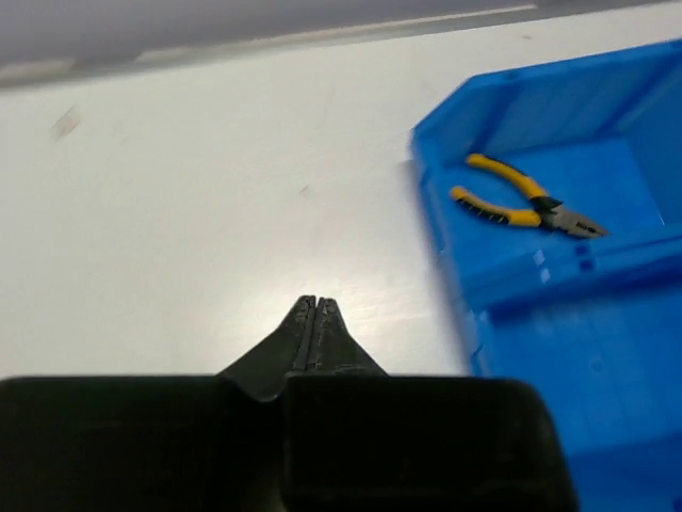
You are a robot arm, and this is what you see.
Q: Quick one: pixel (220, 158) nearer the lens than pixel (535, 353)?
1) No
2) Yes
A: 1
Q: Let me know the depth of pixel (216, 20).
1) 204 mm
2) 93 mm
3) 447 mm
4) 981 mm
A: 3
Q: Which has the lower depth value, pixel (440, 200) or pixel (561, 158)?
1) pixel (440, 200)
2) pixel (561, 158)
A: 1
Q: From this vantage point, how far off is pixel (584, 25)?
1) 3243 mm
2) 465 mm
3) 1698 mm
4) 889 mm
A: 2
